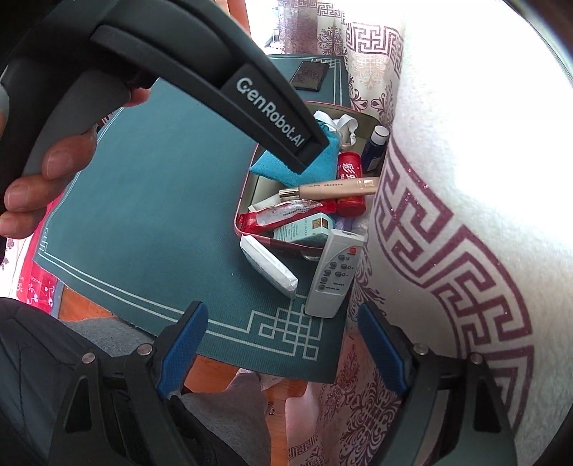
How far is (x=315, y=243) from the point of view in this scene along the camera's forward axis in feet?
0.819

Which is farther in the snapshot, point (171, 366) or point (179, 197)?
point (179, 197)

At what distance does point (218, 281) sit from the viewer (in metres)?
0.274

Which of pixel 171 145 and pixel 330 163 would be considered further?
pixel 171 145

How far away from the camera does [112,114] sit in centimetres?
49.7

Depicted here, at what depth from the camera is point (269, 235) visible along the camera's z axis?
284 mm

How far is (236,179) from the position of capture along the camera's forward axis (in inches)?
12.94

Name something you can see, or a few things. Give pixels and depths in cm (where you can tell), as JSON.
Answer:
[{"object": "patterned curtain", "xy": [448, 215]}, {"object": "white remote", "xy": [335, 274], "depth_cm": 24.4}, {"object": "white packet", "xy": [269, 267], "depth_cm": 23.1}]

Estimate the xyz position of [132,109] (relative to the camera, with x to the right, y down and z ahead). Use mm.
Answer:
(-469, -424, 478)

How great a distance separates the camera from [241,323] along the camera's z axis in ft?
0.832

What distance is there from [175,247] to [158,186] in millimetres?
135

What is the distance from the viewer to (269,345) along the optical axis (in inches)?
9.63

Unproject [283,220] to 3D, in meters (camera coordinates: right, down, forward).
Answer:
(0.002, -0.029, 0.265)

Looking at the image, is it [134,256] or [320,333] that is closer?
[320,333]

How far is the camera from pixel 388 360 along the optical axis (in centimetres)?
7.1

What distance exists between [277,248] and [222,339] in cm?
13.3

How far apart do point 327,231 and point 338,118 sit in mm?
242

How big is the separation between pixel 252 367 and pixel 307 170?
25.6 cm
